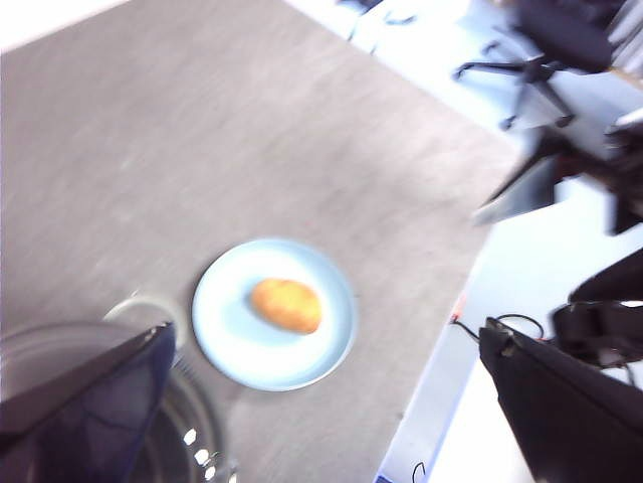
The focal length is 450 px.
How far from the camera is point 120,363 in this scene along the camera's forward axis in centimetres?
8.3

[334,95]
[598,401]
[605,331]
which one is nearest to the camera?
[598,401]

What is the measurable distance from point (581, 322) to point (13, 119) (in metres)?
0.760

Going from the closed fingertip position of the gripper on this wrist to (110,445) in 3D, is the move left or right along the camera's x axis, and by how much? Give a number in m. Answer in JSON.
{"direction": "left", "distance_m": 0.027}

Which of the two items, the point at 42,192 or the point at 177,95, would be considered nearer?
the point at 42,192

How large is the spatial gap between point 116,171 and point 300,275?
11.54 inches

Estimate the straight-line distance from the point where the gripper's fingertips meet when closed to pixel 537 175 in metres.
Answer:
0.347

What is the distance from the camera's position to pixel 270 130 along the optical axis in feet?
2.484

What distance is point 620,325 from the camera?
0.456 metres

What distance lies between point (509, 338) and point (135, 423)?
0.079 m

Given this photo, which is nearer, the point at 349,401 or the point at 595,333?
the point at 595,333

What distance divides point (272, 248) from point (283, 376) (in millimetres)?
175

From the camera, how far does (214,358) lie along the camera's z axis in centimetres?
51.8

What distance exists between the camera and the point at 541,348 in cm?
9.1

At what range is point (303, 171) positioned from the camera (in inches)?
28.54

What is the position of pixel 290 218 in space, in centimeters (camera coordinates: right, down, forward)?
(-5.6, -3.4, 66.7)

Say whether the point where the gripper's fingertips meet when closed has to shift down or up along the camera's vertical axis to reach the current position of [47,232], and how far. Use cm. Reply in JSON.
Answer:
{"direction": "up", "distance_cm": 4.1}

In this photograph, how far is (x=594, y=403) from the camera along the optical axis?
7.1 cm

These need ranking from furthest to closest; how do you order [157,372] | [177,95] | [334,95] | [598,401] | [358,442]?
1. [334,95]
2. [177,95]
3. [358,442]
4. [157,372]
5. [598,401]

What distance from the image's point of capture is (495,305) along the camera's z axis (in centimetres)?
146.0

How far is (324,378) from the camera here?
0.546 m

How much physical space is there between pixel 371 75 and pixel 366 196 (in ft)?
1.031

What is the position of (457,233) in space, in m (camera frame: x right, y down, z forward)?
(0.206, -0.013, 0.731)

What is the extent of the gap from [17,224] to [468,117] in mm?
781

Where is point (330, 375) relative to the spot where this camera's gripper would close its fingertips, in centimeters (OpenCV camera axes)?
(0.0, 13.2, 42.7)

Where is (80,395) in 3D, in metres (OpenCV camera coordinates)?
(-0.038, 0.024, 0.071)

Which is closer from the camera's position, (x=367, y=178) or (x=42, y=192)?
(x=42, y=192)
